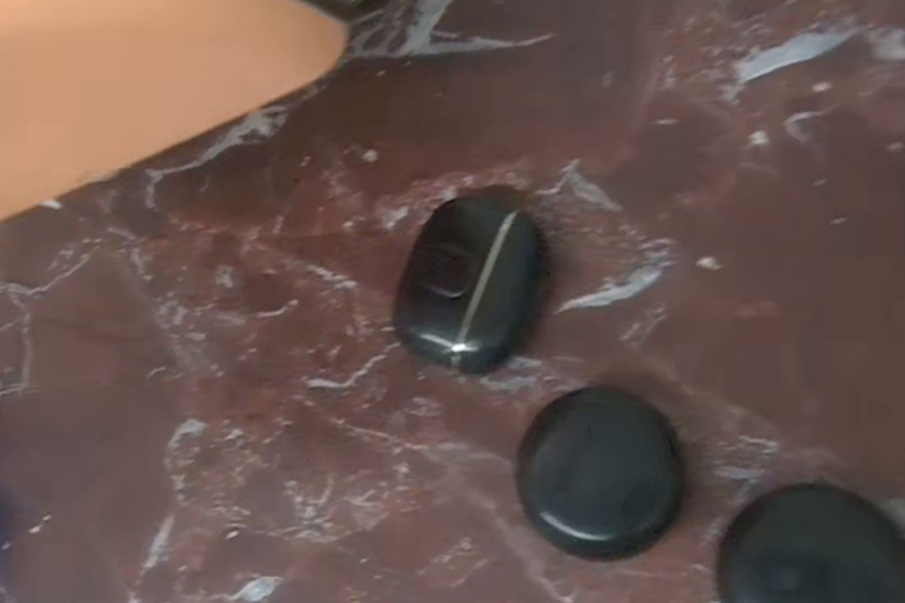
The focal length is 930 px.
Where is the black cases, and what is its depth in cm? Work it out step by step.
Position in the image: (598, 469)
Endpoints: (521, 508), (680, 440)
Apparent size = √((680 − 521)² + (508 − 440)²) = 173 px
Physical size ≈ 4.9 cm
Distance from the camera = focal length × physical size ÷ apparent size = 930 × 4.9 ÷ 173 = 26.3 cm
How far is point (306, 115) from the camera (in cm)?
36.0
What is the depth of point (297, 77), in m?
0.173
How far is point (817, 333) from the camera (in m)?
0.277
